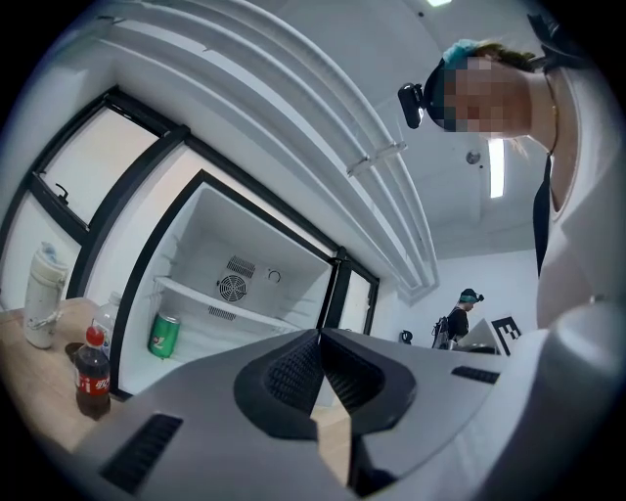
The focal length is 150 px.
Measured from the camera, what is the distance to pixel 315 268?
16.83 inches

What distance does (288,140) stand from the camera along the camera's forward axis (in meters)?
0.843

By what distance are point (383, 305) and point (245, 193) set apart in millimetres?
1974

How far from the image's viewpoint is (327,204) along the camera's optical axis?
40.72 inches

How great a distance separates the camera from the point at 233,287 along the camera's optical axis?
41.0 cm

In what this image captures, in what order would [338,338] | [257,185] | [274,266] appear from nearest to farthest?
[338,338], [274,266], [257,185]

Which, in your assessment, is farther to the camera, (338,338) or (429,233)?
(429,233)

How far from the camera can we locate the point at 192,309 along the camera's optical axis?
0.330 m

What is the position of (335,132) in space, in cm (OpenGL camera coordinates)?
(12.0, 69.5, -71.0)

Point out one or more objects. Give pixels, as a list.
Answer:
- cola bottle [93, 373]
- green can [164, 334]
- open fridge [177, 211]
- person [459, 314]

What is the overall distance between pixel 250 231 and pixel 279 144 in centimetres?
79.9

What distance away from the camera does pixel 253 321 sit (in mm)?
443

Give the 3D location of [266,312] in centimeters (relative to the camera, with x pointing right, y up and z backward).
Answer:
(-16.9, -20.9, -47.9)

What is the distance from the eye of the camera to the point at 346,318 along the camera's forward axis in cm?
147.5

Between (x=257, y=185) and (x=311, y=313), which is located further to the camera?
(x=257, y=185)

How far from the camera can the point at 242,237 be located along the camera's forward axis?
37.9cm

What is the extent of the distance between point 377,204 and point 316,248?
0.963 m

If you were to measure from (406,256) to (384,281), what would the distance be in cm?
45.8
